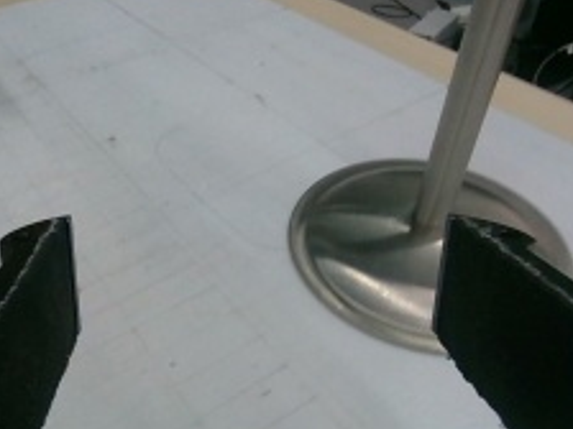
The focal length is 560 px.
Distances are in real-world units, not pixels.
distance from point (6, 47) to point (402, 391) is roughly 0.46m
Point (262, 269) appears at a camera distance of 0.29m.
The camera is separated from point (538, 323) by 0.08m.
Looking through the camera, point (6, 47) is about 0.49m away.
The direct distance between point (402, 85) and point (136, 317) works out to 0.28m.
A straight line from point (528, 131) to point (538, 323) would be 0.35m long.
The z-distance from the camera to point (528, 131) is 0.40m.
